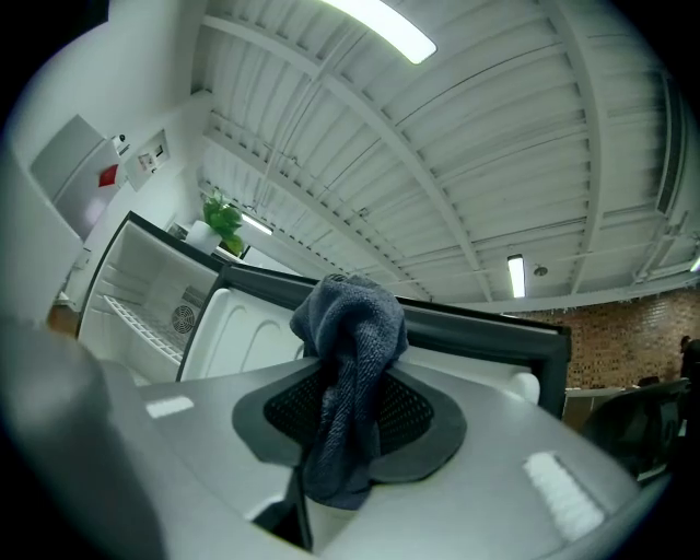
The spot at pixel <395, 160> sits 149 cm from the camera.
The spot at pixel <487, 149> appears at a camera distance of 101 cm.
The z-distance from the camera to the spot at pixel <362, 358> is 8 cm.
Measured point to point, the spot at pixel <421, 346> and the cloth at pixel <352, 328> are 6 cm apart.
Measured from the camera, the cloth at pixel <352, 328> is 8 cm away.
